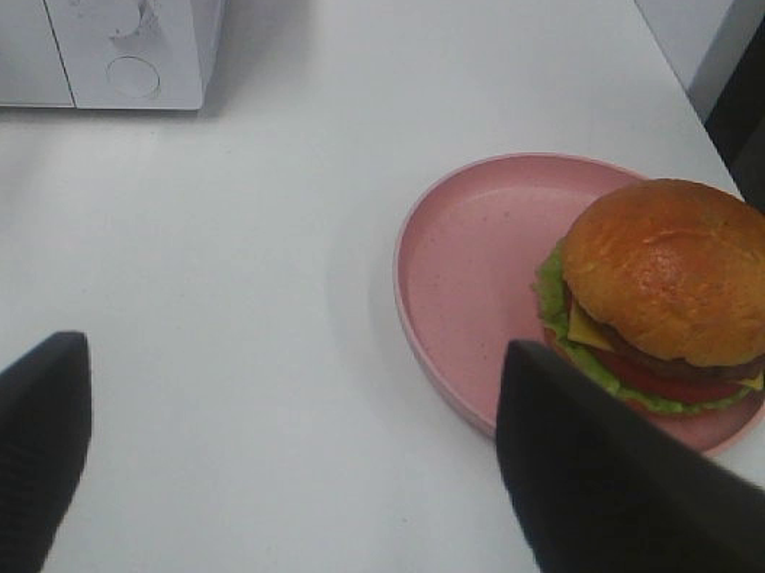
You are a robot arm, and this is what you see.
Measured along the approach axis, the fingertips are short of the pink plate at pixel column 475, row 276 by 28.0 centimetres.
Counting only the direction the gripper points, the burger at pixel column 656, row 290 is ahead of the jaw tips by 17.0 centimetres.
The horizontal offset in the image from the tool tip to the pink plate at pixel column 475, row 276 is 10.8 centimetres right.
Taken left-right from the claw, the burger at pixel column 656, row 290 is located 15.3 centimetres right.
